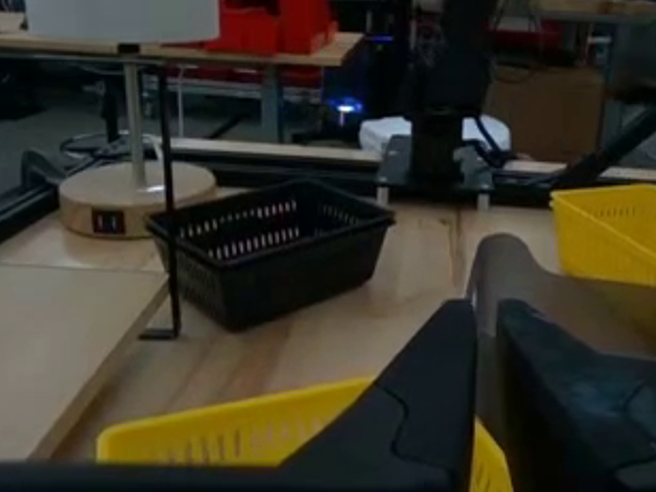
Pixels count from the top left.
Q: From the camera's point of view, which is nearer: point column 45, row 369 or point column 326, row 124? Tell me briefly.
A: That would be point column 45, row 369.
Q: What's the length of the vector from point column 618, row 224 to point column 646, row 297? I need it in centimetres. Tell me briefly.
A: Somewhere around 14.9 cm.
Q: Distance from camera to point column 646, row 297: does it exceed 30 cm? Yes or no?
A: Yes
Q: Determine the distance from point column 326, row 124 to point column 446, row 341. I need it in centimetres. Tell me briefly.
A: About 321.5 cm.
Q: Check whether point column 599, row 482 lies at a greater depth than point column 271, row 294. Yes or no?
A: No
Q: How far does point column 599, row 482 sit from point column 45, row 369? I need it in centimetres. Tell me briefly.
A: They're about 37.4 cm apart.
